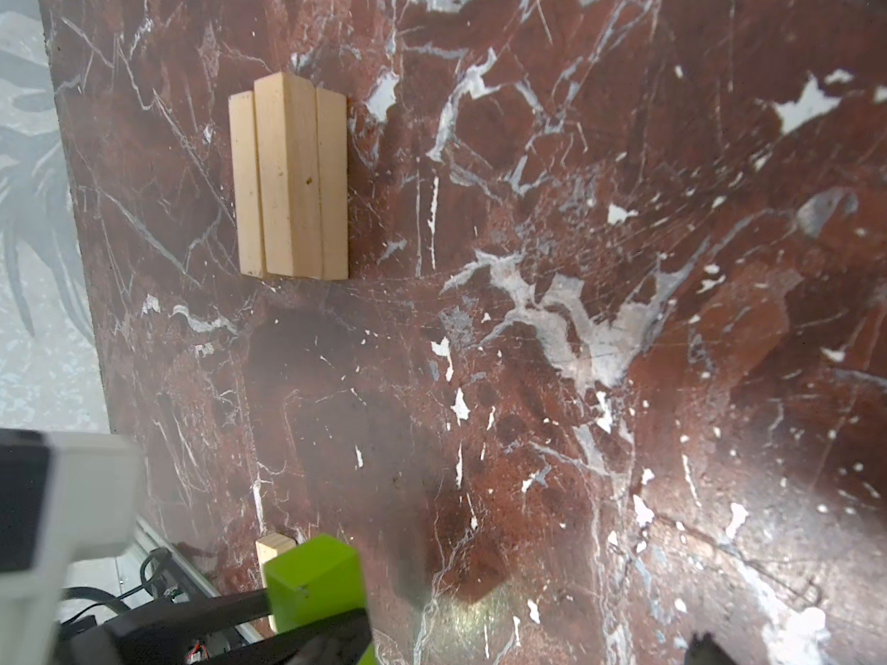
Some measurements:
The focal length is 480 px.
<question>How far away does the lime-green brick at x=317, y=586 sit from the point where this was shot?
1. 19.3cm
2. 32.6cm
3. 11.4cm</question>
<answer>1.</answer>
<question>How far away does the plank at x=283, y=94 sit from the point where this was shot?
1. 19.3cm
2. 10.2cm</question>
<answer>1.</answer>
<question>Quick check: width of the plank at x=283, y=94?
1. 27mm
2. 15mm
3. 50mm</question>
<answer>1.</answer>
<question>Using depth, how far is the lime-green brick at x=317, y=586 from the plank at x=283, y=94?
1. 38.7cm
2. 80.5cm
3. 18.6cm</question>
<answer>3.</answer>
